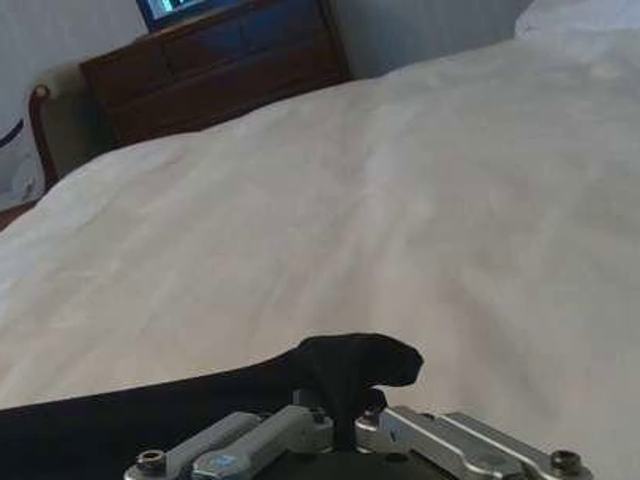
Assess if the spot at (266, 169) is at a larger distance from the camera than the spot at (449, 289).
A) No B) Yes
B
Assess if the spot at (187, 204) is at a larger distance from the camera than the spot at (545, 117).
A) No B) Yes
B
Assess if the spot at (496, 131) is at a larger distance from the camera than the spot at (417, 269).
A) Yes B) No
A
please estimate depth for the spot at (204, 46)
A) 1274 mm B) 2704 mm
B
So how far is the spot at (449, 289) from the spot at (417, 269)?
A) 57 mm B) 85 mm C) 38 mm D) 128 mm
C
Roughly how far is the spot at (187, 204) from the spot at (266, 169) in the actual scene?
A) 107 mm B) 173 mm
A
